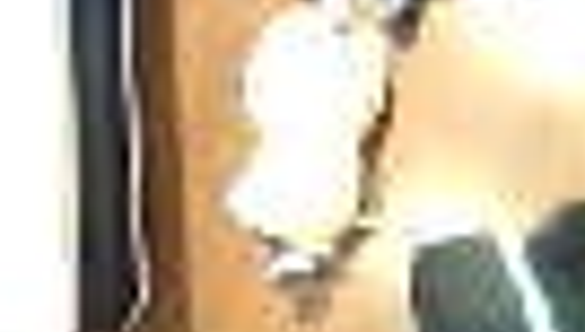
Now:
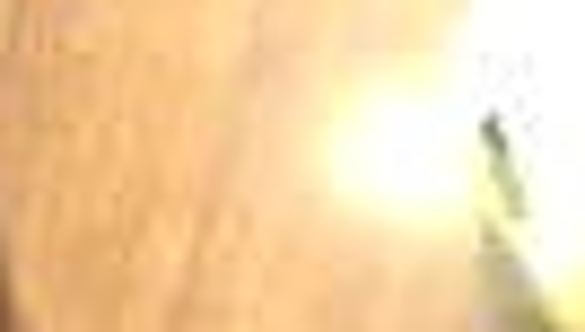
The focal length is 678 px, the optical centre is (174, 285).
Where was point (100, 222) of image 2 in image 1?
[230, 175]
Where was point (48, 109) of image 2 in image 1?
[216, 128]
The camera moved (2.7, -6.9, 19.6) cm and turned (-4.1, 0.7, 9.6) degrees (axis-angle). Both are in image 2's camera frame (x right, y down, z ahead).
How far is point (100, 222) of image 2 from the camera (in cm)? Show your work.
Same point in image 1: (230, 175)
Lens distortion: small
Corrected for the turn = (230, 175) rotated by (4.1, -0.7, -9.6) degrees = (199, 118)
Shift in y = 118 - 222 = -104 px
Pixels from centre = 118 - 285 = -167 px
Depth = (focal length * move down - pixels from centre * move ahead) / shift = (678 * (-6.9) - (-167) * 19.6) / (-104) = (-4678.2 - (-3273.2)) / (-104) = -1405 / (-104) = 13.5 cm
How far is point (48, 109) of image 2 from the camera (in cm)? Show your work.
Same point in image 1: (216, 128)
Lens distortion: too large to triangulate
Estimated depth ~ 13.2 cm
